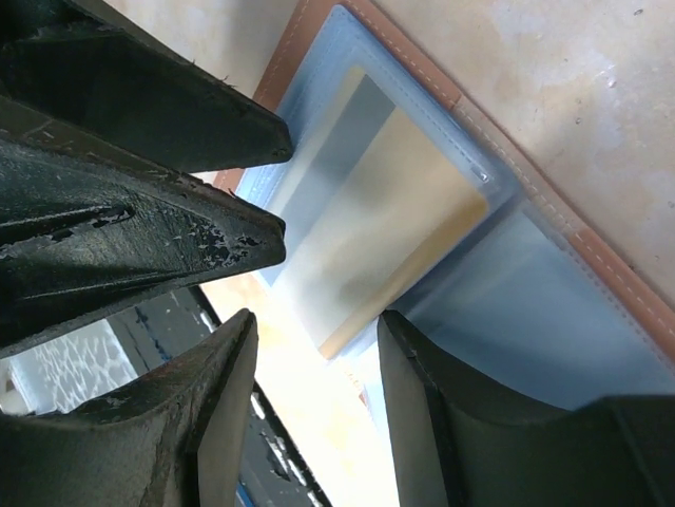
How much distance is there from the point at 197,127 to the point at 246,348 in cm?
6.8

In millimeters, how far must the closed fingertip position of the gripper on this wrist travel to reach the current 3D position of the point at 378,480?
83

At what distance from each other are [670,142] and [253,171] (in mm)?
124

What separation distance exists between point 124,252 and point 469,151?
0.087 meters

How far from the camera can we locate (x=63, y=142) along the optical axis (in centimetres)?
8.5

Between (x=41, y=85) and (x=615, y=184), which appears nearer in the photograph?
(x=615, y=184)

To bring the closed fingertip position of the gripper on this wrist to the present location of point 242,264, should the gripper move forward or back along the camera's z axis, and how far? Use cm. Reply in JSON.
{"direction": "back", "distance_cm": 3.8}

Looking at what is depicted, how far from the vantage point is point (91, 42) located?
0.393ft

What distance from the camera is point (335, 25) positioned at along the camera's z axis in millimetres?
134

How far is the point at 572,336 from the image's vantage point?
116 millimetres

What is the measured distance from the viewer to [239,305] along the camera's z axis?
0.214 m

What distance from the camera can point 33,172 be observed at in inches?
3.43

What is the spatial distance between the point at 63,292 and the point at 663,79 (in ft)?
0.457

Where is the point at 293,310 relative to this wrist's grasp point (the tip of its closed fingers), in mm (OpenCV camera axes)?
(-11, 0, 26)

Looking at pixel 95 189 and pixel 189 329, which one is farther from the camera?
pixel 189 329

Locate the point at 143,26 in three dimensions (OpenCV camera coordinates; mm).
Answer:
(-85, -100, 199)

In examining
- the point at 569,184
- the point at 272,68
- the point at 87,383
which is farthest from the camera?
the point at 87,383

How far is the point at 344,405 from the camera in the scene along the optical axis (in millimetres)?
185

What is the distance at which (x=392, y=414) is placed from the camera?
0.396ft

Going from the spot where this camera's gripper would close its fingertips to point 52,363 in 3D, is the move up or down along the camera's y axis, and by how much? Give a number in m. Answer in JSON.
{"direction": "down", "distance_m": 0.091}

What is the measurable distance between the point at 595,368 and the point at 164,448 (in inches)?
4.06

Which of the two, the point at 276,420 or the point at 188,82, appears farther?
the point at 276,420

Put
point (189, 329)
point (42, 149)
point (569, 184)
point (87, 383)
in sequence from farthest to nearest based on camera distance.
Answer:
point (87, 383)
point (189, 329)
point (569, 184)
point (42, 149)

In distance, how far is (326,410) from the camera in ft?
0.638

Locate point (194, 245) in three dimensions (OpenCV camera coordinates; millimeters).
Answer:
(-33, -2, 106)

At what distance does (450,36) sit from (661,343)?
8.8cm

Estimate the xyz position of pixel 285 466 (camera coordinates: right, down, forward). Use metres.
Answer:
(-0.026, 0.107, 0.227)
